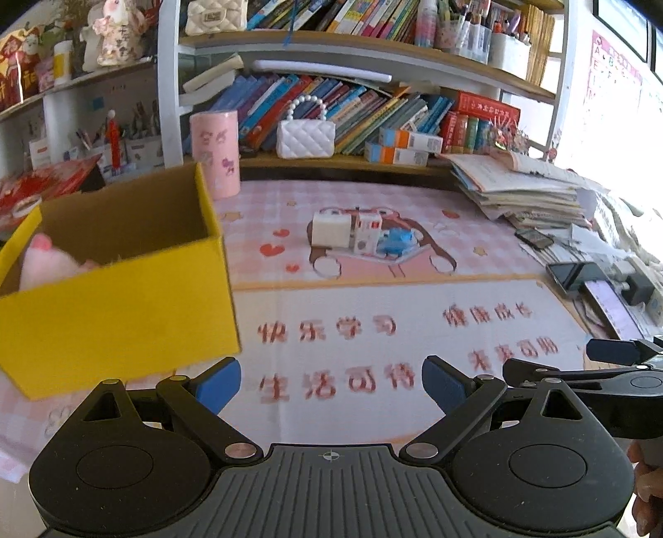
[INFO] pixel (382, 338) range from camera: 0.30 metres
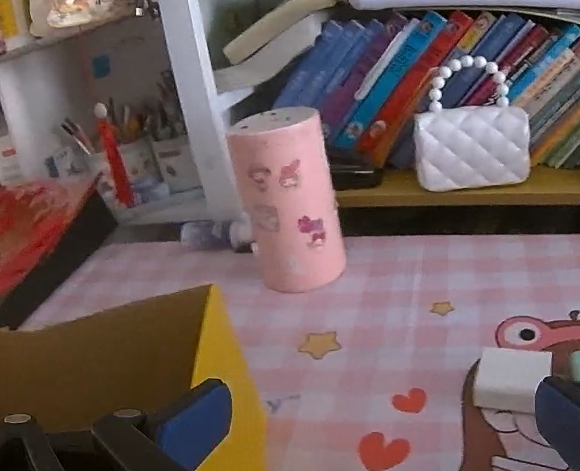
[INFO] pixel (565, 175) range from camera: 0.51 metres
